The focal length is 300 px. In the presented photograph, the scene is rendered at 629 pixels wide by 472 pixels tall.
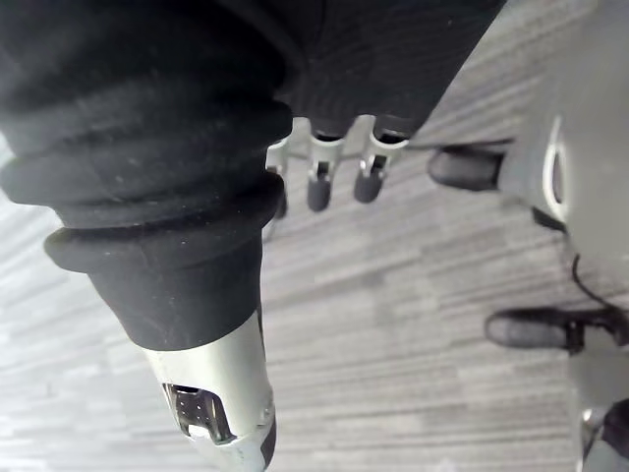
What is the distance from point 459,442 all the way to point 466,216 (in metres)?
0.43

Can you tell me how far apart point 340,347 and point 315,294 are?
126 mm

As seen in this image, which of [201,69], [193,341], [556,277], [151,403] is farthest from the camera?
[151,403]

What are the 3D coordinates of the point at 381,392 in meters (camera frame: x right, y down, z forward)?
(0.156, 0.305, 0.617)

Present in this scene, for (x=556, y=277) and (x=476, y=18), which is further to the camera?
(x=556, y=277)

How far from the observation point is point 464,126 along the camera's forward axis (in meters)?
0.53

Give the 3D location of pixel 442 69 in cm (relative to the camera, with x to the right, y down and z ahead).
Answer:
(3.7, -4.8, 8.0)

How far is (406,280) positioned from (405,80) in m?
0.55

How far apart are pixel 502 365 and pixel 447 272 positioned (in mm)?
187

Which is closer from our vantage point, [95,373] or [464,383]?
[464,383]

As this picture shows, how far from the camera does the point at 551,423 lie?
1.655 feet

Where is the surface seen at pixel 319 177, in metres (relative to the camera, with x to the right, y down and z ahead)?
(0.008, -0.041, 0.177)

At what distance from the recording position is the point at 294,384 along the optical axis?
2.272 ft

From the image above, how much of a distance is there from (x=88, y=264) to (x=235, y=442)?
0.174 ft

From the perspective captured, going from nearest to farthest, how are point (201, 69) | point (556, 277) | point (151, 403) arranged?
point (201, 69) → point (556, 277) → point (151, 403)

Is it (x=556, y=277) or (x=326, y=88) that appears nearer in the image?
(x=326, y=88)

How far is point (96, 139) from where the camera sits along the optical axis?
0.04m

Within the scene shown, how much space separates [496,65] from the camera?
1.666 ft

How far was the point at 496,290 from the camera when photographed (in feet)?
1.74

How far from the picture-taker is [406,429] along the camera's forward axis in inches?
23.60

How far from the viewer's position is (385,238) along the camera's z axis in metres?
0.60

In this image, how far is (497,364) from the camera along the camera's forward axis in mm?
535

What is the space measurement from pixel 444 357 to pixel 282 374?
0.36 m
